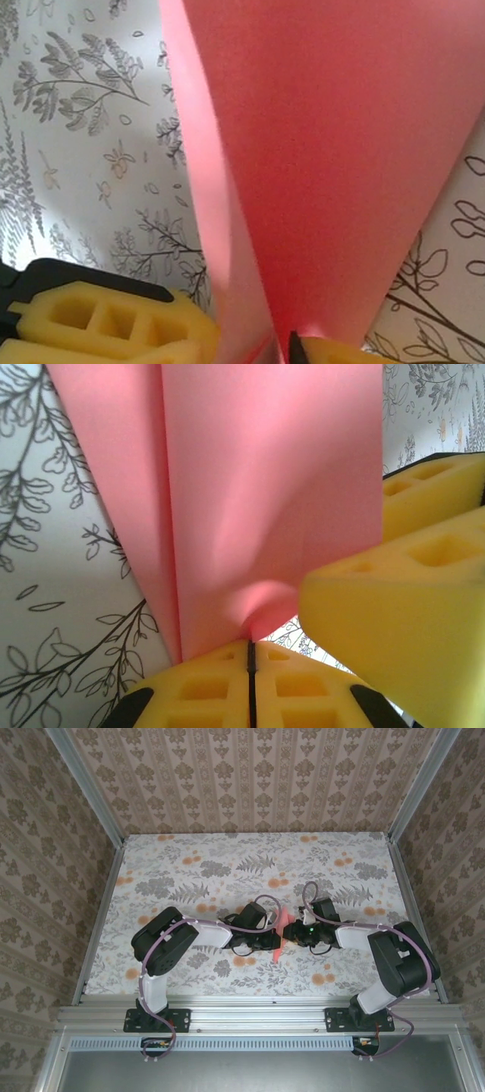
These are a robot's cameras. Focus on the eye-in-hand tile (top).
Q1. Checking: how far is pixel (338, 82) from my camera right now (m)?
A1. 0.078

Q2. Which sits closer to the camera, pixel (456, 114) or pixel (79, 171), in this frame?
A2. pixel (456, 114)

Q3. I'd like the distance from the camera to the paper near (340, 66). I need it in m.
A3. 0.077

